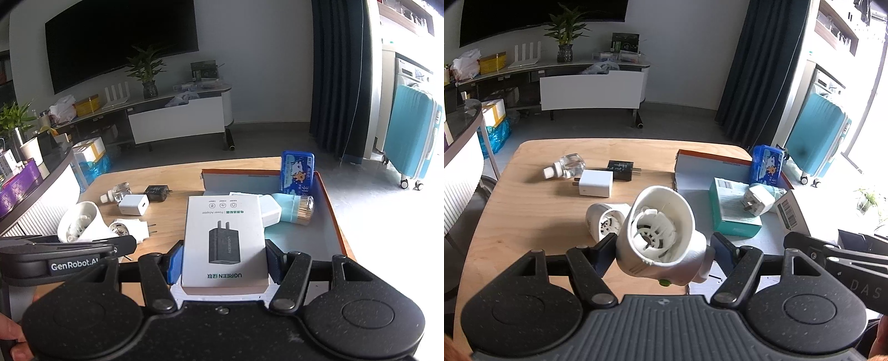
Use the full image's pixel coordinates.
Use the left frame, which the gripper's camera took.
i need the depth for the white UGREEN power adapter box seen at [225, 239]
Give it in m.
0.122 metres
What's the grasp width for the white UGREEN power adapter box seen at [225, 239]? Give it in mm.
48 millimetres
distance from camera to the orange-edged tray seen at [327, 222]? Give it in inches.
10.9 inches
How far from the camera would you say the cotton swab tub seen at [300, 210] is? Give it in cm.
29.3 centimetres
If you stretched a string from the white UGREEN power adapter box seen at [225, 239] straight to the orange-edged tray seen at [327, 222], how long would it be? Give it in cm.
21.7 centimetres
